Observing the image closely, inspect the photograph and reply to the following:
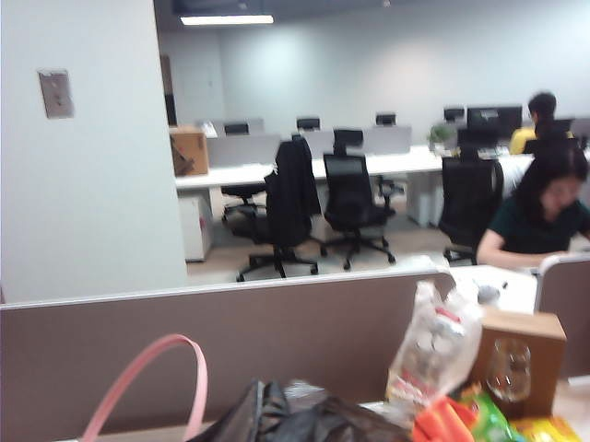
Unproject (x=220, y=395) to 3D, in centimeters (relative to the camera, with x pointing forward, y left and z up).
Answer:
(90.2, 17.0, -37.7)

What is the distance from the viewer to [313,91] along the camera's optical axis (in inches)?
222.52

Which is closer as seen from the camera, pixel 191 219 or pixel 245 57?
pixel 191 219

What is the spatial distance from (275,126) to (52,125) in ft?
13.41

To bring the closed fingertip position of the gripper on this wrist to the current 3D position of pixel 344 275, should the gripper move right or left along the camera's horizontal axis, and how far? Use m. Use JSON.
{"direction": "right", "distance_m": 0.099}

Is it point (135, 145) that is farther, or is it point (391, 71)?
point (391, 71)

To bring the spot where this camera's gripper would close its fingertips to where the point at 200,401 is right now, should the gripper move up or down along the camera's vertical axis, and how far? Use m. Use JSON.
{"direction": "down", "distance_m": 0.140}

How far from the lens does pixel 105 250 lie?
7.305 feet

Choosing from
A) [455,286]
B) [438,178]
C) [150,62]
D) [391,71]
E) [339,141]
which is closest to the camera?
[455,286]

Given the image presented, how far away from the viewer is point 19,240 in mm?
1913

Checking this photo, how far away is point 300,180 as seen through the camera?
3.13m

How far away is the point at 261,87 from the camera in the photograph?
18.910 feet

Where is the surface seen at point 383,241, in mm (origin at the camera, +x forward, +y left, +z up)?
(3802, -751, -200)

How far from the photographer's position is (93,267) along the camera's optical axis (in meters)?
2.19

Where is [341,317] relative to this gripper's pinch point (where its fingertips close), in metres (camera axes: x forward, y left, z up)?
(0.778, -0.095, -0.166)

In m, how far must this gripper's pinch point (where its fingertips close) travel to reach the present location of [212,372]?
0.85

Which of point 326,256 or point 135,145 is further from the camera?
point 326,256

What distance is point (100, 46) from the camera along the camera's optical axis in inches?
79.60

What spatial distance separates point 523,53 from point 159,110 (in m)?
4.59

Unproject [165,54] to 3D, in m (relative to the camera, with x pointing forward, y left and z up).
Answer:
(5.861, 1.876, 2.298)

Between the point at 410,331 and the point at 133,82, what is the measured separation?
1.95 metres

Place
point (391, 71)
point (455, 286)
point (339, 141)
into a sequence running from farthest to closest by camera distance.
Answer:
point (391, 71) > point (339, 141) > point (455, 286)

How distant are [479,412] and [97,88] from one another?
6.815 feet

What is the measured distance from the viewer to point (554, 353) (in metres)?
0.80

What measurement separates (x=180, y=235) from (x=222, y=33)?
4101 millimetres

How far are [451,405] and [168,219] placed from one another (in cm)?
203.9

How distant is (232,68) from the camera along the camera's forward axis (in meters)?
5.80
